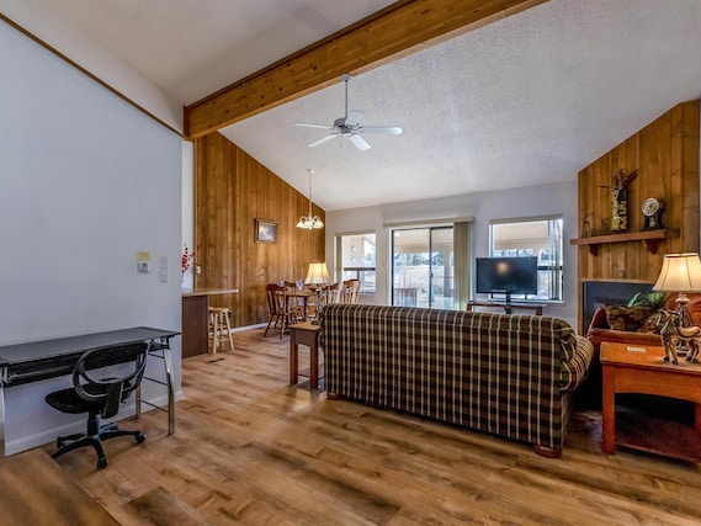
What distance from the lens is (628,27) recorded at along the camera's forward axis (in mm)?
3109

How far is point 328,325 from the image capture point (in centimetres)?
326

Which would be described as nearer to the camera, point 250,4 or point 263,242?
point 250,4

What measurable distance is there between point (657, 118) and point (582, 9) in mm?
2060

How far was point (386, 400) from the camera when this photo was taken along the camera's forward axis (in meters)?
2.95

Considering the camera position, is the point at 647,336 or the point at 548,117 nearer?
the point at 647,336

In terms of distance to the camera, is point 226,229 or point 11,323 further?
point 226,229

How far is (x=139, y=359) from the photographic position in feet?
7.76

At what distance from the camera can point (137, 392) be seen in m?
3.06

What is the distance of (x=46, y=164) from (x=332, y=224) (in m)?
6.50

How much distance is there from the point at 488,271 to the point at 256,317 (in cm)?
445

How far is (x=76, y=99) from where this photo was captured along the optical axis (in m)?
2.78

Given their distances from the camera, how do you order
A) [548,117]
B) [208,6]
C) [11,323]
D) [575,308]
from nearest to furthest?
[11,323], [208,6], [548,117], [575,308]

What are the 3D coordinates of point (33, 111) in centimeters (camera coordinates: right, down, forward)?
(-212, -101, 257)

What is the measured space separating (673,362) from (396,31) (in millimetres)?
2931

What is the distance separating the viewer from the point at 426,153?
5.72m

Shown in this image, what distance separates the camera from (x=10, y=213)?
97.1 inches

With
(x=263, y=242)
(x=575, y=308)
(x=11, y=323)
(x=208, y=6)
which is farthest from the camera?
(x=263, y=242)

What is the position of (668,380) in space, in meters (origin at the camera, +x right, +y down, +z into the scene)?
(1.85, 0.68, 2.08)

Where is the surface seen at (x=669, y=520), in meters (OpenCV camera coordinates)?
(1.49, 1.20, 1.67)

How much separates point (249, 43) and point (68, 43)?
1311 millimetres

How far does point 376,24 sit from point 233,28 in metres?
1.20

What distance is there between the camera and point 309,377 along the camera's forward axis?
3.81 meters
